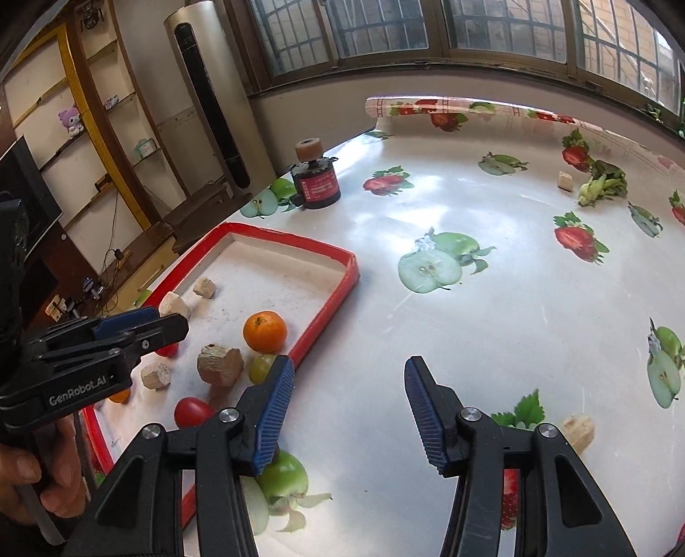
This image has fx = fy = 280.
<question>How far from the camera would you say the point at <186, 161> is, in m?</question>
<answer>1.697 m</answer>
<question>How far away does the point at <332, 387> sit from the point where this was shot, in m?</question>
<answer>0.189 m</answer>
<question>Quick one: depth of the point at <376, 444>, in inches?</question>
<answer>6.0 in</answer>
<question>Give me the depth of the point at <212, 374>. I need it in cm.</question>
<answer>18.4 cm</answer>
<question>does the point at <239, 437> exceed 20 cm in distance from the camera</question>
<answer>no</answer>
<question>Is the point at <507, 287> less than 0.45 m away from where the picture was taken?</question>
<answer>yes</answer>
